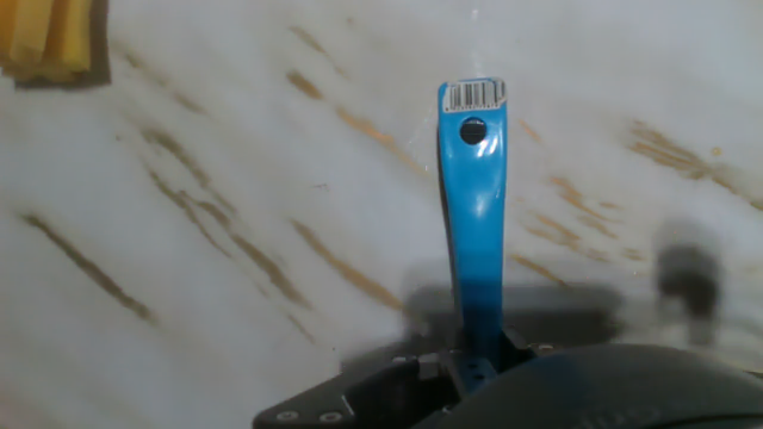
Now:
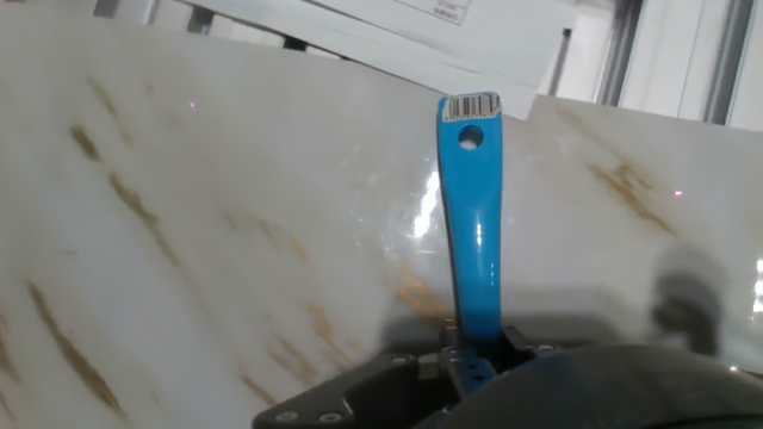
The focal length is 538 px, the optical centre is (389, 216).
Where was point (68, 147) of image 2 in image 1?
[291, 91]
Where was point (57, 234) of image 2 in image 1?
[304, 171]
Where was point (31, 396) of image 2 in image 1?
[320, 317]
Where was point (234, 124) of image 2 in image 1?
[438, 31]
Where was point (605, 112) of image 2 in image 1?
out of view
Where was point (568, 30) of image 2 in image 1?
out of view
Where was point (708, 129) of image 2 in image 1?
out of view
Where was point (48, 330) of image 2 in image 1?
[319, 257]
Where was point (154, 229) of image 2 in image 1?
[390, 145]
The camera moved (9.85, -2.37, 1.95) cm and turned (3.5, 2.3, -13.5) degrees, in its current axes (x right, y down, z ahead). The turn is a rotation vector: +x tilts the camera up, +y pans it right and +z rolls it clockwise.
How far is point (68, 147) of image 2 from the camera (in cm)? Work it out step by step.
Same point in image 1: (291, 91)
Lens distortion: small
With the camera's turn undone = (291, 91) rotated by (-3.5, -2.3, 13.5) degrees = (298, 102)
Disparity in x = 298 - 68 = 230 px
Pixels from centre = 298 - 389 = -91 px
Depth = (focal length * move right - pixels from centre * move ahead) / disparity = (538 * 9.85 - (-91) * 1.95) / 230 = (5299.3 - (-177.45)) / 230 = 5476.75 / 230 = 23.8 cm
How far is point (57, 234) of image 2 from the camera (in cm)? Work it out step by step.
Same point in image 1: (304, 171)
Lens distortion: small
With the camera's turn undone = (304, 171) rotated by (-3.5, -2.3, 13.5) degrees = (291, 182)
Disparity in x = 291 - 57 = 234 px
Pixels from centre = 291 - 389 = -98 px
Depth = (focal length * move right - pixels from centre * move ahead) / disparity = (538 * 9.85 - (-98) * 1.95) / 234 = (5299.3 - (-191.1)) / 234 = 5490.4 / 234 = 23.5 cm
